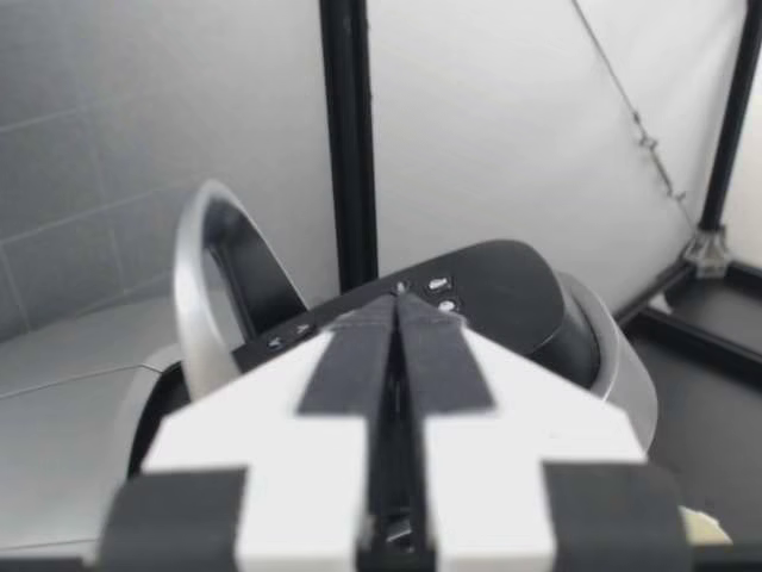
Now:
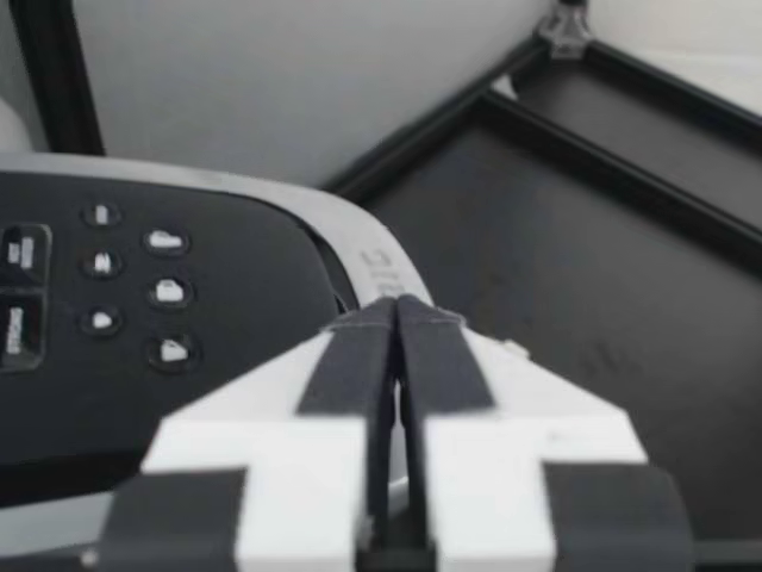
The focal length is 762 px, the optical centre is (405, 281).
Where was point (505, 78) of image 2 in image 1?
[659, 296]
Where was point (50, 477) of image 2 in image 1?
hidden
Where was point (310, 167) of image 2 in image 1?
hidden
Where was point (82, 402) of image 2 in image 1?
hidden
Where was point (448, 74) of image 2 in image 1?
[611, 295]
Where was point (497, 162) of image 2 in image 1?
[660, 366]
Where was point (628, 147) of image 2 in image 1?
out of view
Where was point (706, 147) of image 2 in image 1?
out of view
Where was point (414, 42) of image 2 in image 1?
[585, 271]
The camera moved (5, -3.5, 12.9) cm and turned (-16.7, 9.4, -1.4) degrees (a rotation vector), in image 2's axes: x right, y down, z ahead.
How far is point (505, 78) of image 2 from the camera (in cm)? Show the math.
Same point in image 1: (659, 296)
Lens distortion: small
Without the rotation = (659, 296) rotated by (16.7, -9.4, 1.4) degrees = (534, 77)
Parallax in x = 534 − 505 = 29 px
Pixels from centre = 534 − 405 = 129 px
Depth = (focal length × move right − pixels from centre × move ahead) / parallax = (762 × 5 − 129 × 12.9) / 29 = (3810 − 1664.1) / 29 = 2145.9 / 29 = 74.0 cm
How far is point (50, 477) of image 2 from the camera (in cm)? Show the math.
Same point in image 1: hidden, so can't triangulate
Estimated depth ≈ 13.1 cm
